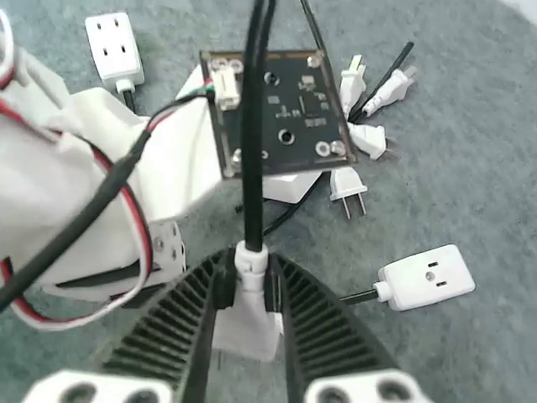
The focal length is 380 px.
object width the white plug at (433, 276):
3 cm
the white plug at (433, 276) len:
6 cm
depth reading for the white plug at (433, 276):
23 cm
